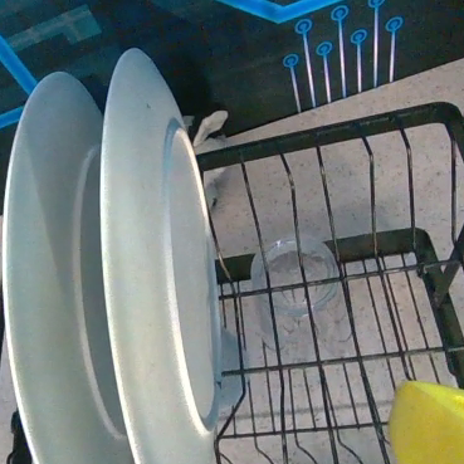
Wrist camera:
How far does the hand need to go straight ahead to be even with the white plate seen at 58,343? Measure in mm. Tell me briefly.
Around 58 mm forward.
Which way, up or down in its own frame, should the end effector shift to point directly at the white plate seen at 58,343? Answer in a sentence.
Move down.
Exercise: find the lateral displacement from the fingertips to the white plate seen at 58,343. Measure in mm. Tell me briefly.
From here, 36 mm to the left.
